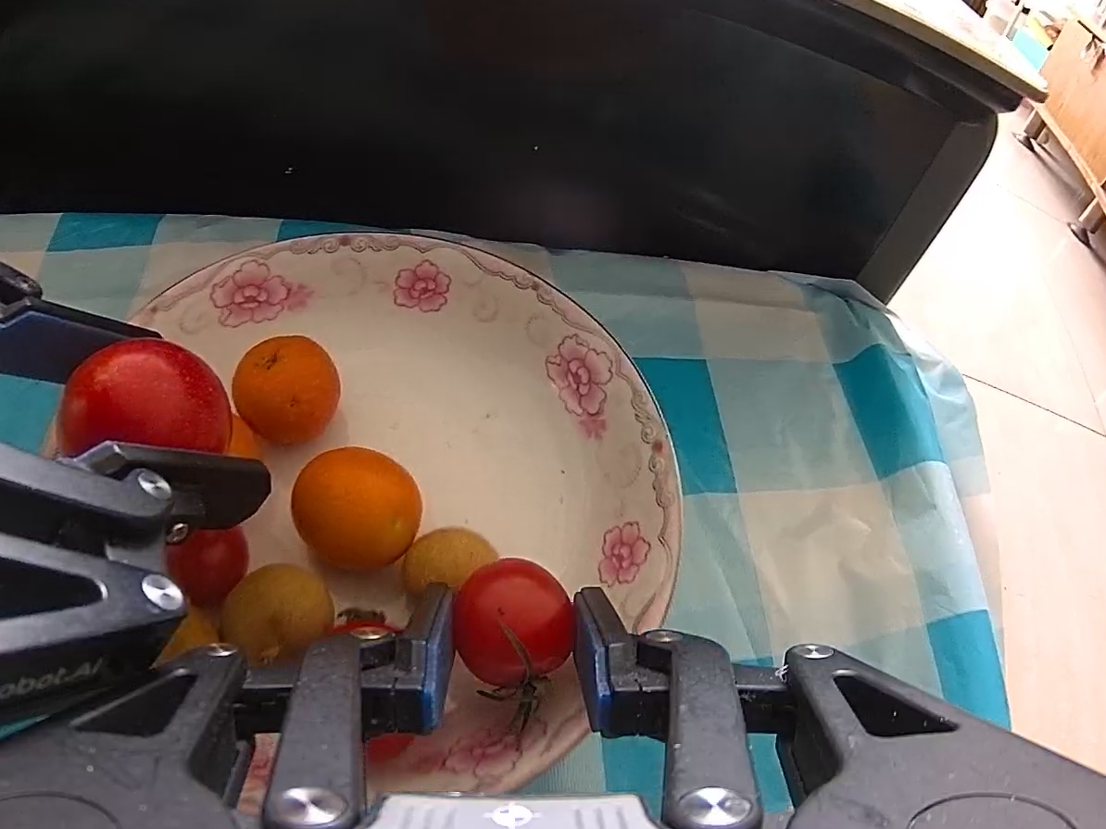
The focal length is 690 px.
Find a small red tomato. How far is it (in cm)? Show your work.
Pixel: (511, 617)
Endpoints: (488, 564), (533, 677)
Size in the image = sqrt((533 - 488)**2 + (677 - 564)**2) = 122 px
Physical size ~ 2.4 cm
Depth = focal length * physical size / size in the image = 690 * 2.4 / 122 = 13.6 cm
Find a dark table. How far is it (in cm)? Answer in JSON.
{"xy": [410, 75], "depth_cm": 21.3}
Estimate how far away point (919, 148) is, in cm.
20.6
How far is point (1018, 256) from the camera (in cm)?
87.8
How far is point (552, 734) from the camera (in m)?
0.14
